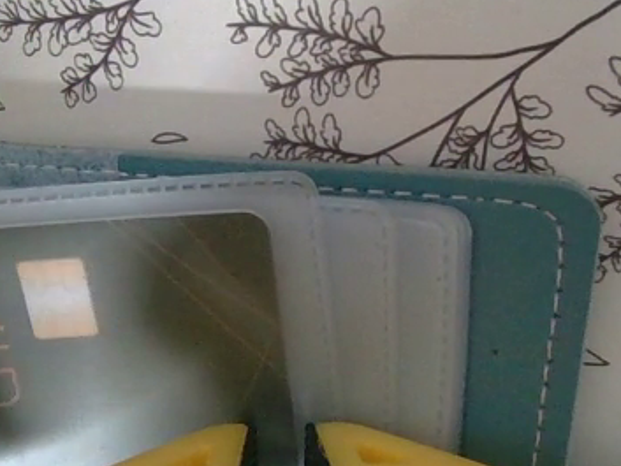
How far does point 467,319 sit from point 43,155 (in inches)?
2.36

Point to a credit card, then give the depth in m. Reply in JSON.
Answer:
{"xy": [116, 333], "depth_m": 0.087}

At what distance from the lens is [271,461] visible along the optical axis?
9.4cm

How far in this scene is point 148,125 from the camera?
89 millimetres

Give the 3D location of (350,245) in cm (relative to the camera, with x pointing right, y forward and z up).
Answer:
(0.5, 8.0, -0.1)

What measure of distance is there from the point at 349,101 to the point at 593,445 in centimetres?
5.4

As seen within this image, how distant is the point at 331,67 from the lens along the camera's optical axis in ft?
0.263

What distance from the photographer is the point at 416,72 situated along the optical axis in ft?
0.256

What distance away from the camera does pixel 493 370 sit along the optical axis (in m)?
0.082

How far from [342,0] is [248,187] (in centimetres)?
2.4

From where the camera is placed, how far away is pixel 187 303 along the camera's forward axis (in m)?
0.084

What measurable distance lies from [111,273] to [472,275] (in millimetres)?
43

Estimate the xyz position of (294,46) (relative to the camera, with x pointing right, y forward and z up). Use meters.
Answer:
(-0.002, 0.080, 0.022)

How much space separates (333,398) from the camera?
0.289ft

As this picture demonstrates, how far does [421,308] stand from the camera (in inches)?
3.17
